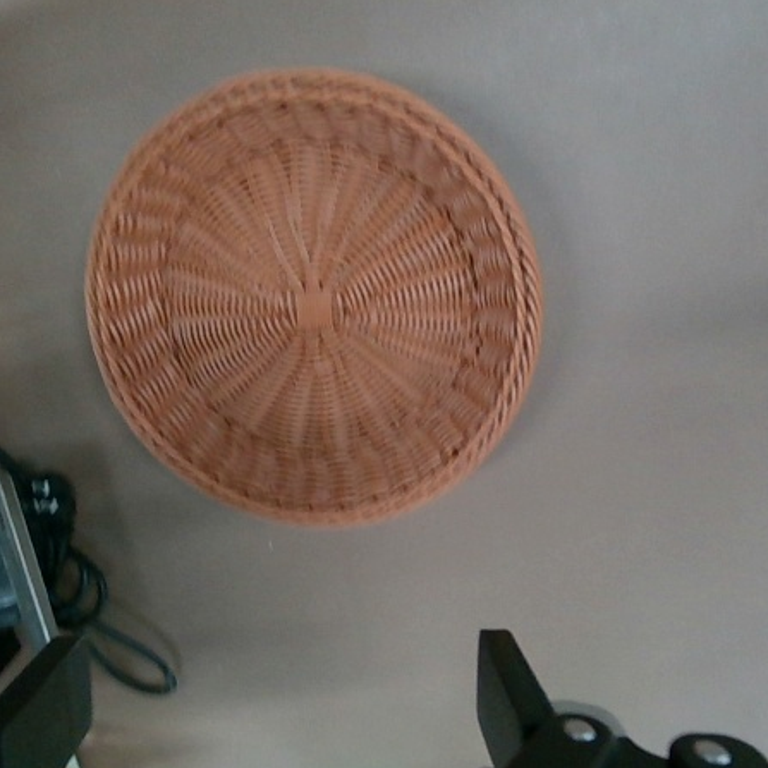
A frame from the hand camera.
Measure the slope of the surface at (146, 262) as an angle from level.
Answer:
54°
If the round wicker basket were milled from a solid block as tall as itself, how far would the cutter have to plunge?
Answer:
5cm
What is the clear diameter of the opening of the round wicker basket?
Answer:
27cm
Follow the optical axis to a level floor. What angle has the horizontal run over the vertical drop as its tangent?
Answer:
17°
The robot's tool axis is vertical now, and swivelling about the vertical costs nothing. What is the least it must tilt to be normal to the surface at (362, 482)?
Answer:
49°
